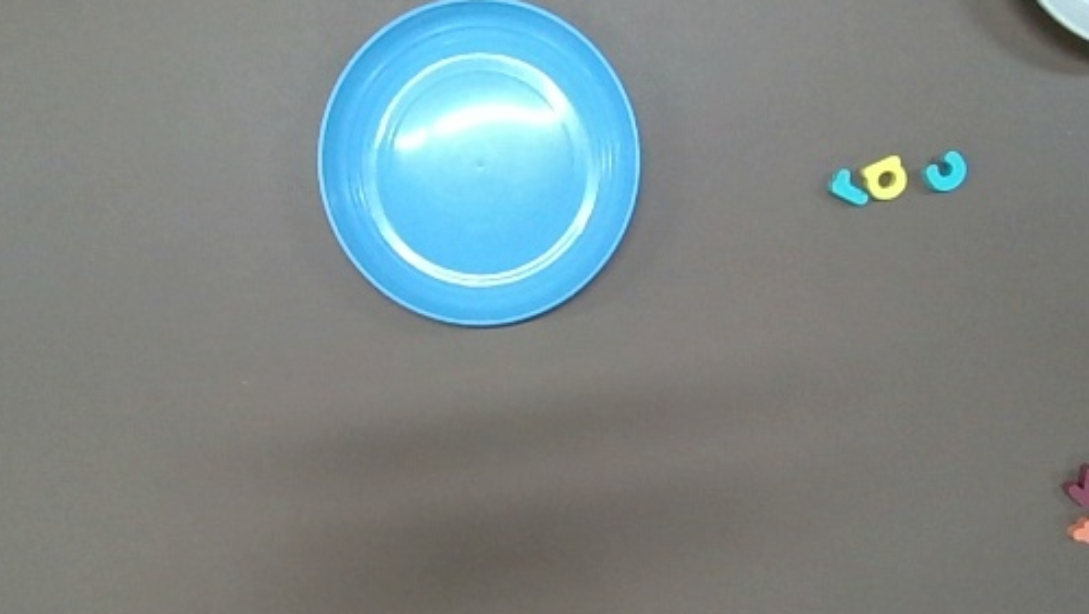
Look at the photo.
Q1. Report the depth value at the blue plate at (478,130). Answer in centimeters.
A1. 53.6 centimeters.

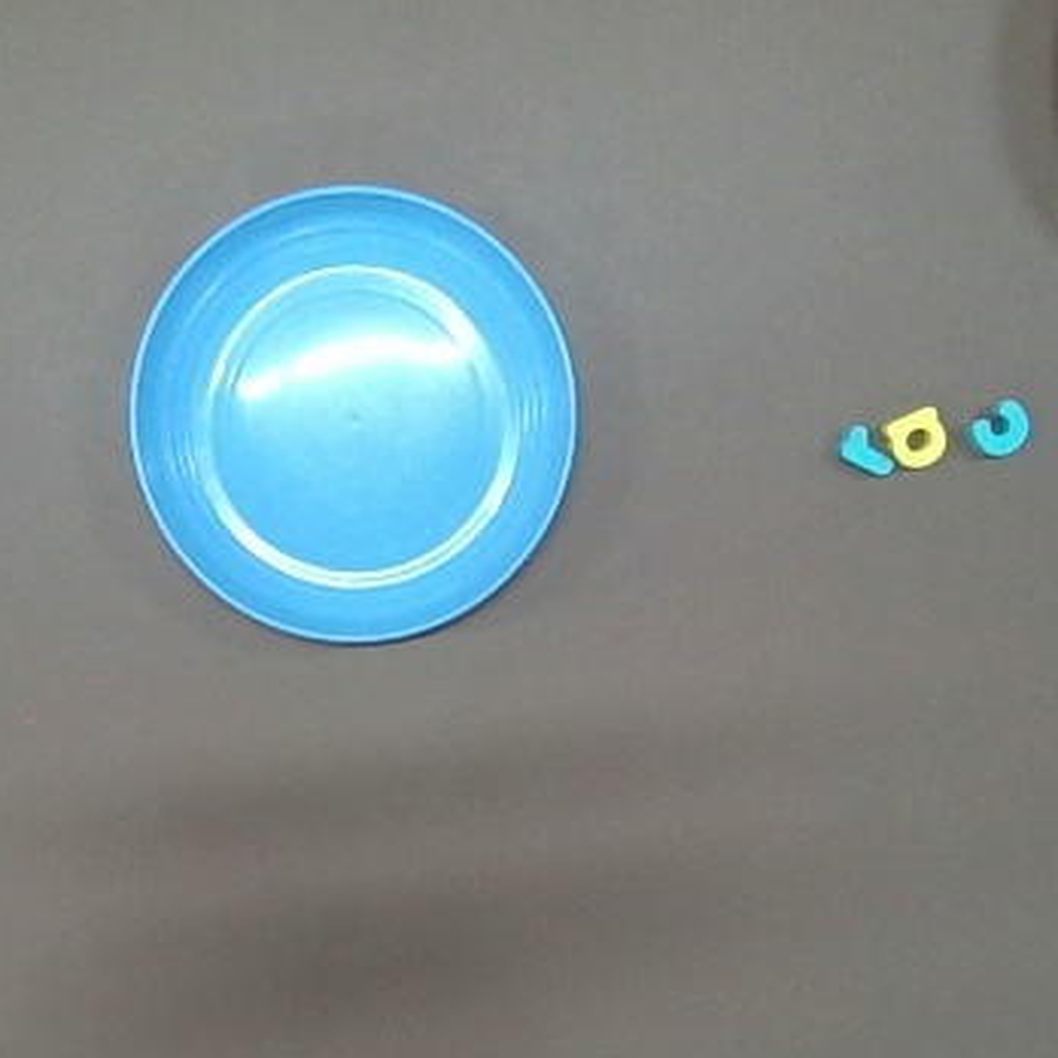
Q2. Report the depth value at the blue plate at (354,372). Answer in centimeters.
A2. 53.7 centimeters.

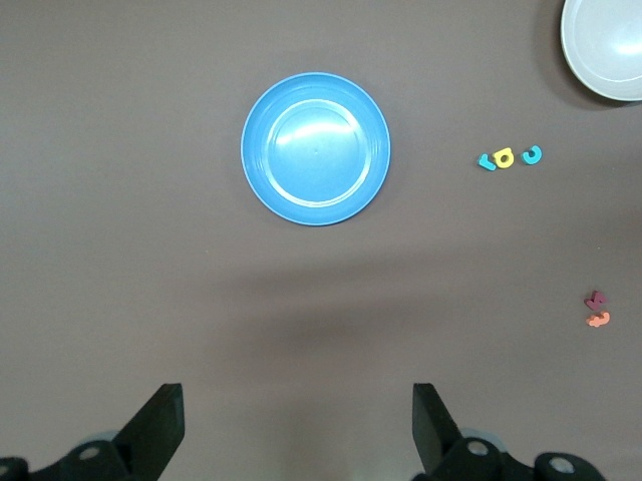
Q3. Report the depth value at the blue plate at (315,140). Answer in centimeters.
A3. 53.0 centimeters.

